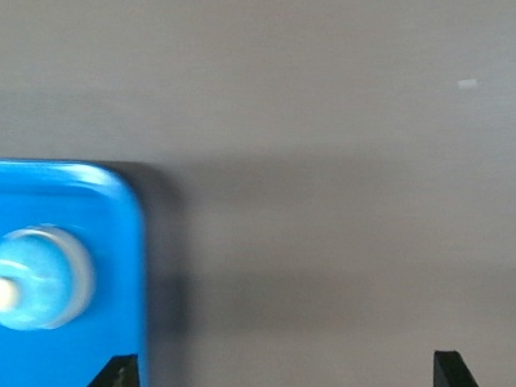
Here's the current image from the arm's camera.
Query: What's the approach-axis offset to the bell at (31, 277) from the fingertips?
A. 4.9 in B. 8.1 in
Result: A. 4.9 in
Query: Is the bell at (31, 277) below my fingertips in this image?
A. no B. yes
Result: A. no
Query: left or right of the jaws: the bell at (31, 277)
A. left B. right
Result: A. left
